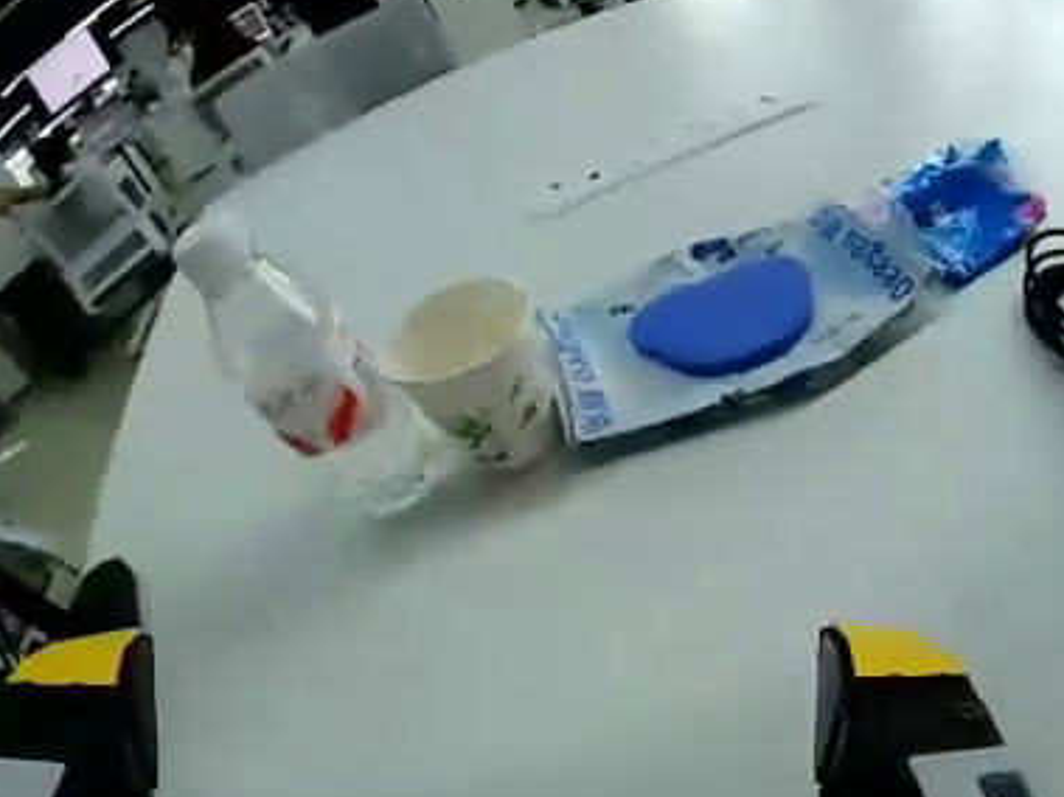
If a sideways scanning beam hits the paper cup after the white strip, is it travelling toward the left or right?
left
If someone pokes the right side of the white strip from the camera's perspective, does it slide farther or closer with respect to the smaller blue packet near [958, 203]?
farther
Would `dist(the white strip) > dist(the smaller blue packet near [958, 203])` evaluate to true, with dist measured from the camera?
yes
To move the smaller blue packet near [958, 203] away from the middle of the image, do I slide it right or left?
right
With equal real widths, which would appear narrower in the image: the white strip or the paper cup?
the white strip
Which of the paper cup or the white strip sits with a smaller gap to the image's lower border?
the paper cup
